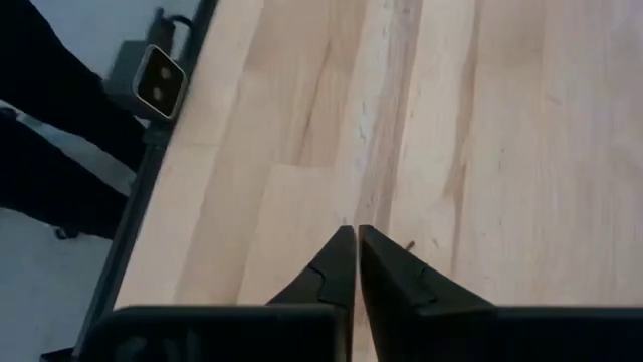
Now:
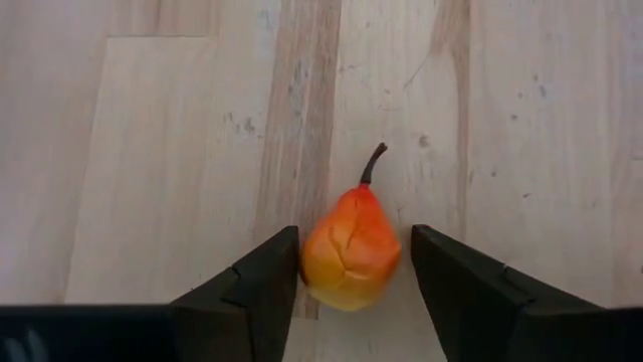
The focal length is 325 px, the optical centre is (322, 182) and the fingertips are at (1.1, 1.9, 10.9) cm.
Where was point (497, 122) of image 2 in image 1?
[475, 235]
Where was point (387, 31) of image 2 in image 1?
[421, 180]
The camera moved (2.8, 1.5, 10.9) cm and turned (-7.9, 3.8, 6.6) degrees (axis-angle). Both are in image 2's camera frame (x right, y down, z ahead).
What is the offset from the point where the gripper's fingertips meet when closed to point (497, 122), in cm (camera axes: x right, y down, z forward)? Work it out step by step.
In image 1: (475, 235)
Lens distortion: small
With the camera's turn undone = (475, 235) rotated by (7.9, -3.8, -6.6) degrees = (451, 173)
Shift in y = 173 - 122 = 51 px
Pixels from centre = 173 - 182 = -9 px
Depth = (focal length × move down - pixels from centre × move ahead) / shift = (325 × 1.5 - (-9) × 10.9) / 51 = (487.5 - (-98.1)) / 51 = 585.6 / 51 = 11.5 cm
Right of the camera = (x - centre x) × depth / focal length = (497 - 322) × 11.5 / 325 = 6.2 cm
Down from the camera = (y - centre y) × depth / focal length = (122 - 182) × 11.5 / 325 = -2.1 cm
Offset = (right, down, depth) - fingertips = (6.2, -2.1, 11.5) - (1.1, 1.9, 10.9) = (5.1, -4.0, 0.6) cm
Would closing now pinch that exact spot? no
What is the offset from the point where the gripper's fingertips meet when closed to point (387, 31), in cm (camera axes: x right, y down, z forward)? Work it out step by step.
In image 1: (421, 180)
Lens distortion: small
With the camera's turn undone = (421, 180) rotated by (7.9, -3.8, -6.6) degrees = (396, 125)
Shift in y = 125 - 31 = 94 px
Pixels from centre = 125 - 182 = -57 px
Depth = (focal length × move down - pixels from centre × move ahead) / shift = (325 × 1.5 - (-57) × 10.9) / 94 = (487.5 - (-621.3)) / 94 = 1108.8 / 94 = 11.8 cm
Right of the camera = (x - centre x) × depth / focal length = (387 - 322) × 11.8 / 325 = 2.4 cm
Down from the camera = (y - centre y) × depth / focal length = (31 - 182) × 11.8 / 325 = -5.5 cm
Offset = (right, down, depth) - fingertips = (2.4, -5.5, 11.8) - (1.1, 1.9, 10.9) = (1.3, -7.4, 0.9) cm
Would closing now pinch that exact spot? no
